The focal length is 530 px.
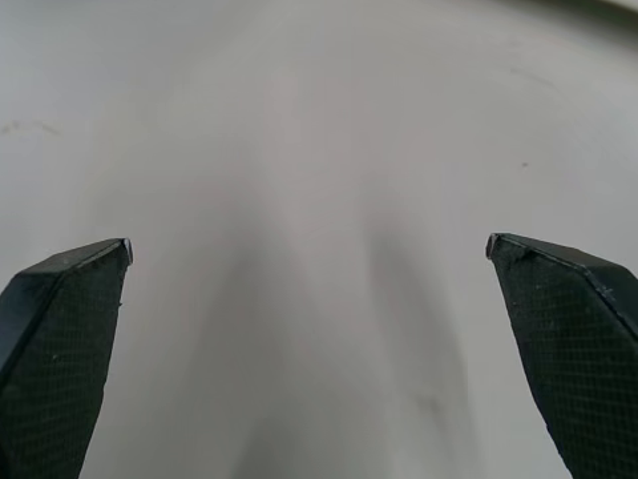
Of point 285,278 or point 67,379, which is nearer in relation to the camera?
point 67,379

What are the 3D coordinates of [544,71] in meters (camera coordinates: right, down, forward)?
(0.105, -0.079, 0.247)

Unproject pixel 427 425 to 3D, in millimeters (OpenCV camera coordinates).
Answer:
(26, 45, 129)

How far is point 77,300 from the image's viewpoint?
7.5 cm

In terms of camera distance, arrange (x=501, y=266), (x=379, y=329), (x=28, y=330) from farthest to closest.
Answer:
(x=379, y=329) > (x=501, y=266) > (x=28, y=330)

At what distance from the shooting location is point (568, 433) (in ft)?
0.26

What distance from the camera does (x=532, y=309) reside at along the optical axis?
0.09 m

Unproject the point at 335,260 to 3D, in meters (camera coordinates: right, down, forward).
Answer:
(0.005, 0.006, 0.160)

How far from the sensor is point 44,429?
0.209ft

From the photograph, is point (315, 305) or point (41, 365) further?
point (315, 305)

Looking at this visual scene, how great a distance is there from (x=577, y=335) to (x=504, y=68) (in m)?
0.20

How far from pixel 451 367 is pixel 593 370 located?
69 mm

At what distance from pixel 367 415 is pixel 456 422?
0.02 m

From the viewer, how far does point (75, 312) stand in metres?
0.07

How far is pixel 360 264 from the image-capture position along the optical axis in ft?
0.53

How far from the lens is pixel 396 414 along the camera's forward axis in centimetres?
13.0

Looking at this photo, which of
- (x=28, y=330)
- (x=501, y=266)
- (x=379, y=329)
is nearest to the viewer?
(x=28, y=330)

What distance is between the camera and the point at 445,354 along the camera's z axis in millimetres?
142

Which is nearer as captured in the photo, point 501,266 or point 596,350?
point 596,350

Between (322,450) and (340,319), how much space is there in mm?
37

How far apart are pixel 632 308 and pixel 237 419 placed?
88 mm

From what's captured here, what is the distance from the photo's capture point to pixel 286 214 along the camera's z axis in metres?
0.17

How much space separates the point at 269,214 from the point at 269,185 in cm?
1.3
